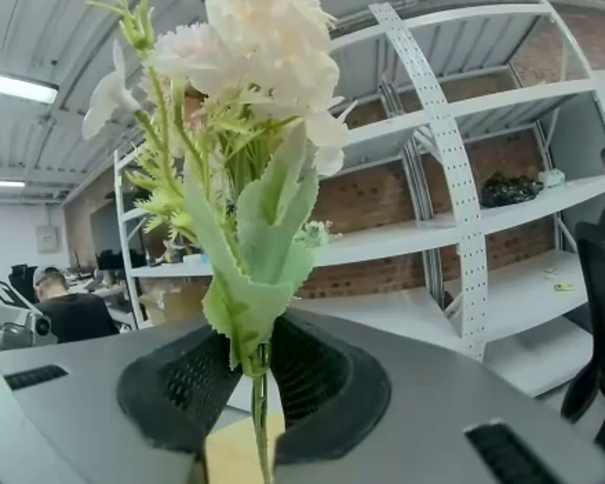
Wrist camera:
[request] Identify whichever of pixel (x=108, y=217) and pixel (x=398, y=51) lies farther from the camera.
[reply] pixel (x=108, y=217)
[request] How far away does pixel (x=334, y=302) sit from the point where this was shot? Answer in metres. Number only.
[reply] 1.42
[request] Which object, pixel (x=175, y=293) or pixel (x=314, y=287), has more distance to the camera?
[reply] pixel (x=314, y=287)
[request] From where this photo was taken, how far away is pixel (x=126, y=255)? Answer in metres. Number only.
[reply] 1.23
